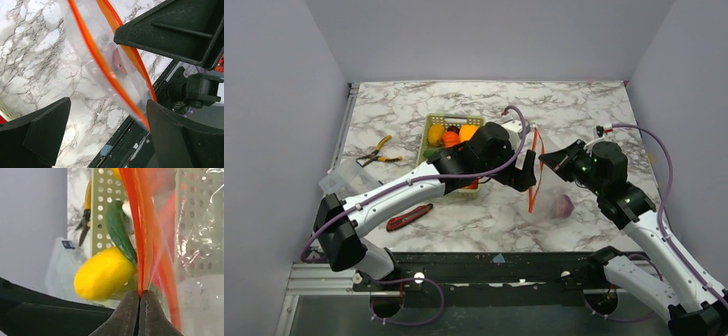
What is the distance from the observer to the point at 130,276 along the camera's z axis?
46.3cm

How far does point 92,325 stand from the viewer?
23.0 cm

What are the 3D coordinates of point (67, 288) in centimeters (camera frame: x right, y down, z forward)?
(-9.2, 7.7, 72.9)

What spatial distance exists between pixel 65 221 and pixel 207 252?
56.0cm

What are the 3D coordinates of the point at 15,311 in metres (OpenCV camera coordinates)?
(-0.061, 0.038, 0.225)

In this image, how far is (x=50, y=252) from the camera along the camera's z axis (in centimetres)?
88.0

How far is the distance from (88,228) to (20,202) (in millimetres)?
219

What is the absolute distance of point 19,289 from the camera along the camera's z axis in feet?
0.755

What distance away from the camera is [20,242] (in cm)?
84.6

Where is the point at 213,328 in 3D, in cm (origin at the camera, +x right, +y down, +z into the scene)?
(11.8, 8.9, 38.2)

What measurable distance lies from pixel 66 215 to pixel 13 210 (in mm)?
131

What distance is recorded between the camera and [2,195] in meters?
0.840

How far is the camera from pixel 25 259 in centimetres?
84.9

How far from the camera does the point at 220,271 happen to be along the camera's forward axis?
1.312 ft

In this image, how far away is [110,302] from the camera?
48.6cm

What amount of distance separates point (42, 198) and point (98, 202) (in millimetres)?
373
